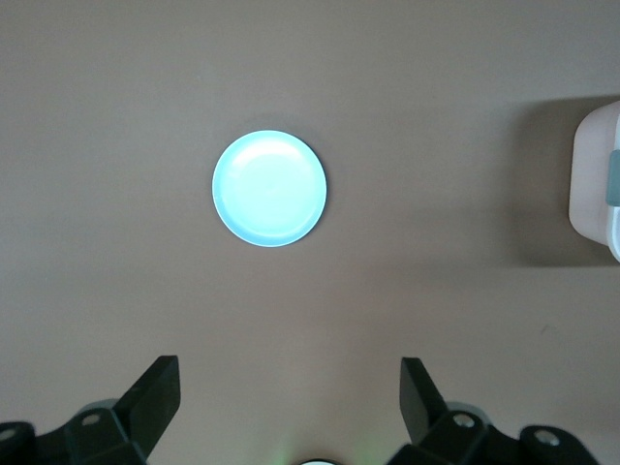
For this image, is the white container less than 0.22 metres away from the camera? no
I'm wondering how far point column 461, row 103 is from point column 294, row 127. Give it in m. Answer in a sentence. The actual distance between point column 294, row 127 and point column 461, row 103 is close to 0.260 metres.
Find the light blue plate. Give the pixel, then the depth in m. column 269, row 189, 0.615 metres
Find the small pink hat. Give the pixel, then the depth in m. I'd need a view that shows the small pink hat, and this one doesn't.
